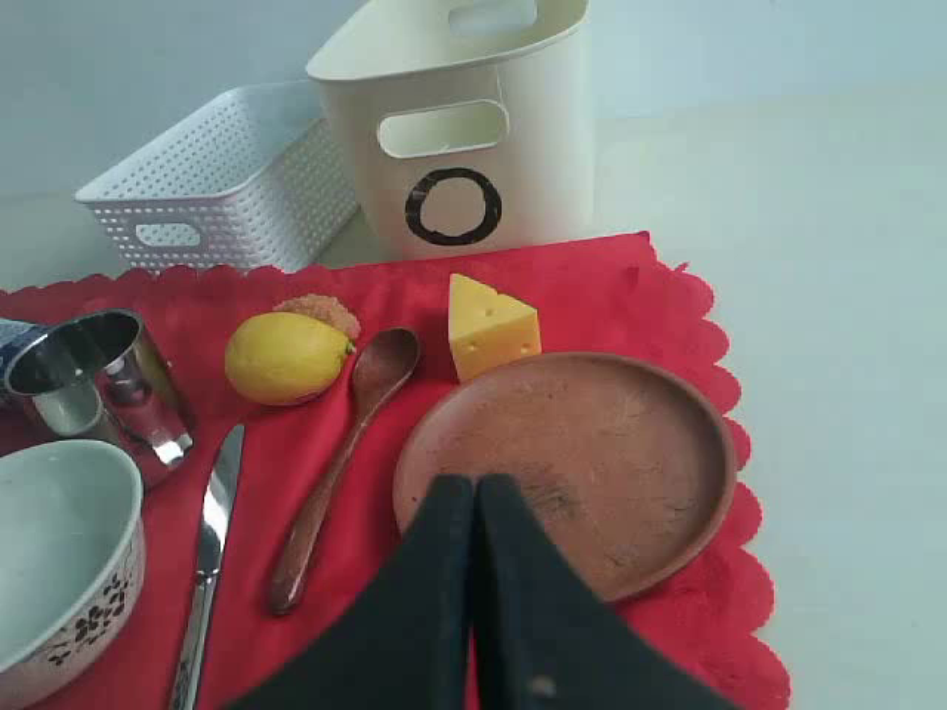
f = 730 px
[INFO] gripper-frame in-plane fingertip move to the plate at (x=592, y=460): right: 0.058 m; down: 0.102 m
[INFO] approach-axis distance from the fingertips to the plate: 0.187 m
